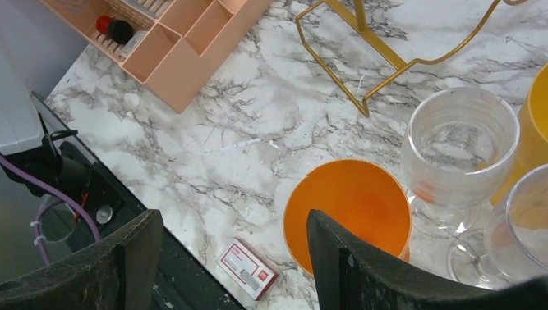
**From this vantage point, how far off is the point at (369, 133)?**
In this image, the depth of the point at (369, 133) is roughly 42.8 cm.

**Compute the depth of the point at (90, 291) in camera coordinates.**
The camera is separated from the point at (90, 291) by 7.8 cm.

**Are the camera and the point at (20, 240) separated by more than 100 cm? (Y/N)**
N.

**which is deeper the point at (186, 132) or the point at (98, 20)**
From the camera's viewpoint, the farther of the point at (186, 132) and the point at (98, 20) is the point at (98, 20).

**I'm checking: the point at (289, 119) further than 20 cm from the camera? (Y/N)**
Y.

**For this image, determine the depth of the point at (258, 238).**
The scene depth at the point at (258, 238) is 42.4 cm.

